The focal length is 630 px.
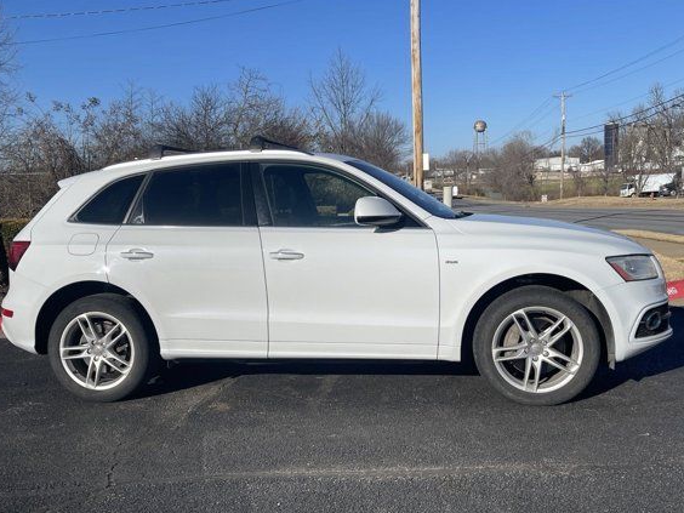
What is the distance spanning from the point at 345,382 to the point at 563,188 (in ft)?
235

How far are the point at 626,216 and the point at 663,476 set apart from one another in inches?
1263

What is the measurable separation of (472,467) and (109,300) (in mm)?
2788

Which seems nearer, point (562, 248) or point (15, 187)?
point (562, 248)

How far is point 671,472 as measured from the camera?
3404 mm

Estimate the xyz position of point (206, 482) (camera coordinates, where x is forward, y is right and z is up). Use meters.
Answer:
(3.44, -0.74, -1.23)

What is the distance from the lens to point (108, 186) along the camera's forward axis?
4.75 metres

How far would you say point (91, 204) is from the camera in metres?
4.73

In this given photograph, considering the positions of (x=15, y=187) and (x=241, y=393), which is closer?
(x=241, y=393)

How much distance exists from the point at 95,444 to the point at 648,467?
3284mm

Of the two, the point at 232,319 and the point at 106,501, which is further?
the point at 232,319

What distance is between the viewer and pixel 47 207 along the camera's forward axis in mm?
4794

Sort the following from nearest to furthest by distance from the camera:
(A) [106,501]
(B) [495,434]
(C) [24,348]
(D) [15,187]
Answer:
(A) [106,501], (B) [495,434], (C) [24,348], (D) [15,187]

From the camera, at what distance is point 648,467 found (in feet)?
11.4

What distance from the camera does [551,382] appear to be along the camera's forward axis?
4.34 metres

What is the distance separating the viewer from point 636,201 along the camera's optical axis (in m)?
51.8

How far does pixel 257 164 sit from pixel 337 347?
58.0 inches

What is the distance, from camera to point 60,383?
5.25m

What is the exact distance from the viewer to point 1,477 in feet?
11.8

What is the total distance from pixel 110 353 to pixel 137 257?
0.75 m

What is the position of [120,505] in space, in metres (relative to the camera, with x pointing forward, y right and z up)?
(3.22, -1.13, -1.27)

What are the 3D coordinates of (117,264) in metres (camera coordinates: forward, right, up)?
(4.53, -1.62, -0.06)

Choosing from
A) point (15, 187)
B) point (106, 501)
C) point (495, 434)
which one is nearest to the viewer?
point (106, 501)
